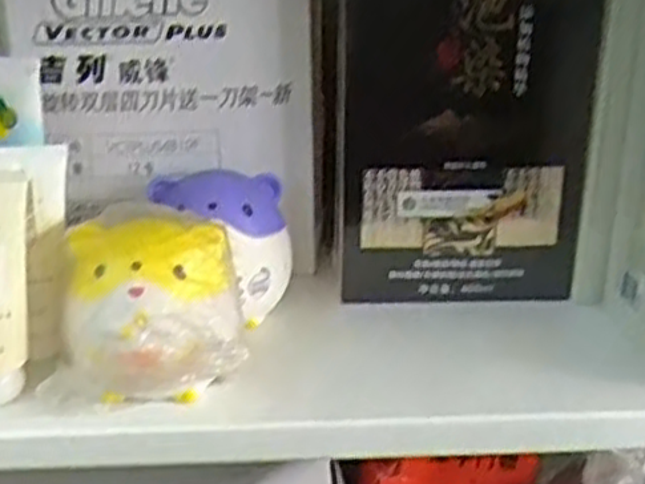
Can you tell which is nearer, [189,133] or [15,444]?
[15,444]

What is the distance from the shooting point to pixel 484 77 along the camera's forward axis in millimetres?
463

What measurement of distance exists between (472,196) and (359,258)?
71mm

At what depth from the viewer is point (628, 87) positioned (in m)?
0.449

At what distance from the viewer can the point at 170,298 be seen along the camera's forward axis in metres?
0.393

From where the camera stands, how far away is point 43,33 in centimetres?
48.0

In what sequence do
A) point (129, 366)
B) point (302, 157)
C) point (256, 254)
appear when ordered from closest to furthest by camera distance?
point (129, 366), point (256, 254), point (302, 157)

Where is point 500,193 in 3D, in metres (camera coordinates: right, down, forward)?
(0.096, -0.026, 0.488)

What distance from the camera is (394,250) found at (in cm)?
50.1

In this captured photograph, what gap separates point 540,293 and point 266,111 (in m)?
0.186

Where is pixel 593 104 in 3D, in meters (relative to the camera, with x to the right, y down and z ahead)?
(0.139, -0.071, 0.468)

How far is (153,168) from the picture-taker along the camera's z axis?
0.510 meters

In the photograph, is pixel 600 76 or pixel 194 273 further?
pixel 600 76

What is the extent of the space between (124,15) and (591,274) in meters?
0.289

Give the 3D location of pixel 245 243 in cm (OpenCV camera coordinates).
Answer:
(-4.0, 0.1, 46.4)

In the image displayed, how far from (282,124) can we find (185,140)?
5.6 centimetres

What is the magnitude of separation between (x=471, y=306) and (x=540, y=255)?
0.156ft

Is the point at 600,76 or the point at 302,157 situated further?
the point at 302,157

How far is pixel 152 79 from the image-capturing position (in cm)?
49.1

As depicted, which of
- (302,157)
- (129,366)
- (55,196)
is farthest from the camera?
(302,157)

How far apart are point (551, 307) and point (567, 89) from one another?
123 millimetres

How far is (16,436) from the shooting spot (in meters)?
0.404

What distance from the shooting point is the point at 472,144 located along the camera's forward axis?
480 mm
